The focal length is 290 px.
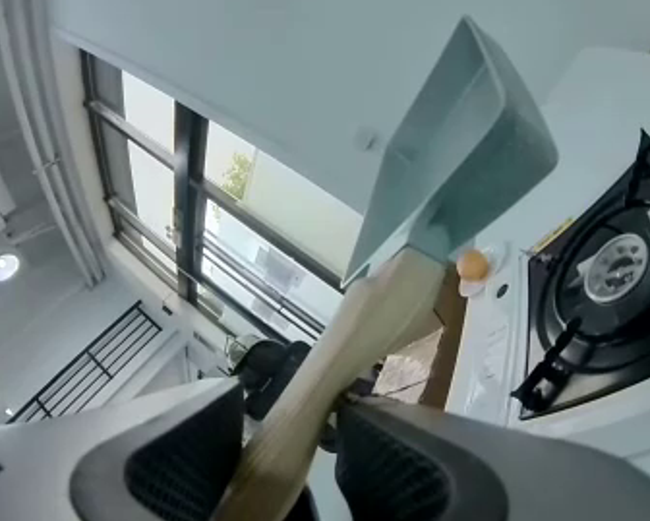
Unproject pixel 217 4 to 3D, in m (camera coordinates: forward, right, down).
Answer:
(1.120, -0.518, -1.310)

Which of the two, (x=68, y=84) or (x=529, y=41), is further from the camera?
(x=68, y=84)

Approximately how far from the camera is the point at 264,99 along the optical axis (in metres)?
1.401

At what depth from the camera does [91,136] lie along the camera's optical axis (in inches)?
120.10

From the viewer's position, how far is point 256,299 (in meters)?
3.410

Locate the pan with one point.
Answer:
[471, 148]

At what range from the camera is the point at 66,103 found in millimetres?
2427

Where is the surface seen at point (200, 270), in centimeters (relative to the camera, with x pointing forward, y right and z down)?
(372.2, -168.1, 14.4)

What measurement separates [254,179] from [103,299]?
5173 mm

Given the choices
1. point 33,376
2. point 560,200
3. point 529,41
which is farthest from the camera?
point 33,376

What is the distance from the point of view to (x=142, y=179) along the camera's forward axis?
311.8 cm

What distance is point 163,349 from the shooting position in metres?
5.098

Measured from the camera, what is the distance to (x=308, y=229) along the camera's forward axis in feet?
7.653

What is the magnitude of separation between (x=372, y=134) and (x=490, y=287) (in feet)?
3.159

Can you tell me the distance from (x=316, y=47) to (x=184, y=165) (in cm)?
180.2

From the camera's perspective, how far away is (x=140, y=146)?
8.381 feet

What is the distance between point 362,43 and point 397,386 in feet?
4.857

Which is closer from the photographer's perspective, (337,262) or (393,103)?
(393,103)

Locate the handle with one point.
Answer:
(316, 399)
